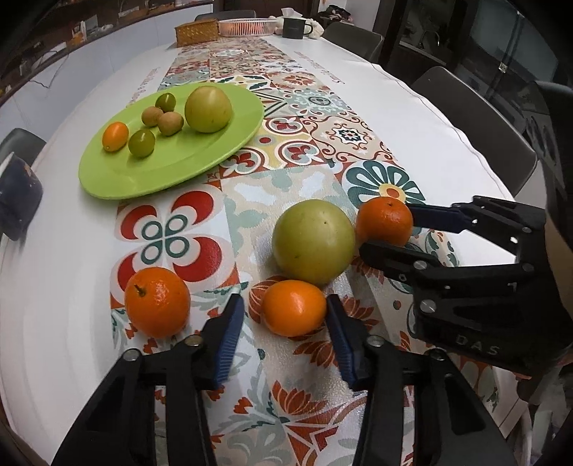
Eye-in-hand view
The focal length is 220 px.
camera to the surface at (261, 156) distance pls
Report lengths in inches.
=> 7.5 in.
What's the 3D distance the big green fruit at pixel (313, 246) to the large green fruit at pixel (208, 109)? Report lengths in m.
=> 0.163 m.
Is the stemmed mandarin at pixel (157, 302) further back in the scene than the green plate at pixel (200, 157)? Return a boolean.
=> False
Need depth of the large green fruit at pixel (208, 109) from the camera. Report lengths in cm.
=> 16.8 cm.
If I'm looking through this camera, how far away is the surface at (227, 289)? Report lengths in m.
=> 0.132 m.
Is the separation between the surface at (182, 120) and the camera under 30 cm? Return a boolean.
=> True
